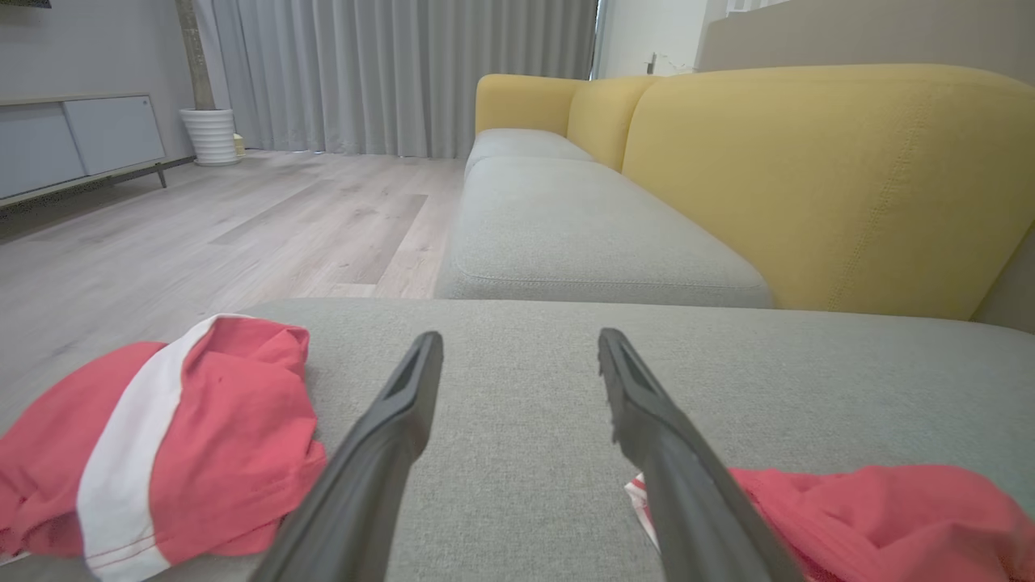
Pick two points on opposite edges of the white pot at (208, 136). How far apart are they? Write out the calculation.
True span ≈ 27.8 cm
Edges: (191, 139), (233, 133)
Span in the image = √((233 − 191)² + (139 − 133)²) = 42 px
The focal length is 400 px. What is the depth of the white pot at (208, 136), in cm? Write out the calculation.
Depth = focal length × true span ÷ span in the image = 400 × 27.8 ÷ 42 = 264.8 cm
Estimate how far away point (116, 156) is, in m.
1.833
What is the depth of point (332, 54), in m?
3.168
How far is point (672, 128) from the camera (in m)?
1.145
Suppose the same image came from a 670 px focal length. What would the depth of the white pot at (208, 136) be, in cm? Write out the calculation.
Depth = focal length × true span ÷ span in the image = 670 × 27.8 ÷ 42 = 443.5 cm
